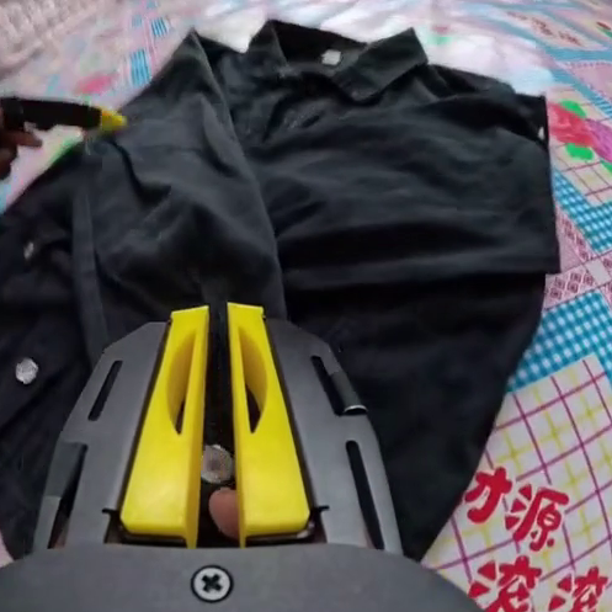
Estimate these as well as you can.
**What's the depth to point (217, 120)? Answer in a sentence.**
The depth of point (217, 120) is 14.0 in.

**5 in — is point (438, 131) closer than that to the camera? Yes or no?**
No

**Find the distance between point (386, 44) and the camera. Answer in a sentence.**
Looking through the camera, point (386, 44) is about 14.6 in away.

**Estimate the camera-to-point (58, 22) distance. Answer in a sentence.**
Relative to the camera, point (58, 22) sits at a depth of 46.8 in.

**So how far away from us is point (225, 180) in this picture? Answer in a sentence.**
Point (225, 180) lies at roughly 11.4 in from the camera.

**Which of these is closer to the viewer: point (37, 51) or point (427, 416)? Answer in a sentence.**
Looking at point (37, 51) and point (427, 416), the camera sits closer to point (427, 416).

